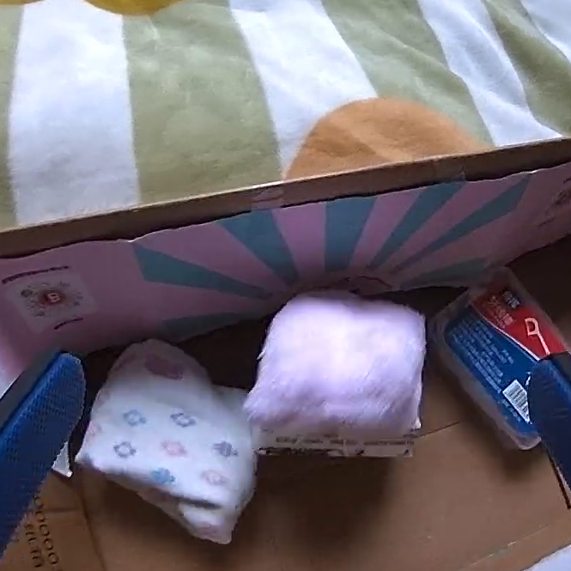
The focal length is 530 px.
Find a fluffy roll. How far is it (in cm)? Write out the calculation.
Pixel: (339, 366)
Edge pixels: (256, 373), (424, 363)
Span in the image = sqrt((424 - 256)^2 + (373 - 363)^2) = 168 px
True span ≈ 6.1 cm
Distance = focal length * true span / span in the image = 530 * 6.1 / 168 = 19.2 cm
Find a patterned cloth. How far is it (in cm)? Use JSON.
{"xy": [169, 451], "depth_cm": 17.5}
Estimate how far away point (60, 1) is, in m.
0.294
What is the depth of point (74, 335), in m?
0.199
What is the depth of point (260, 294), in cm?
21.4
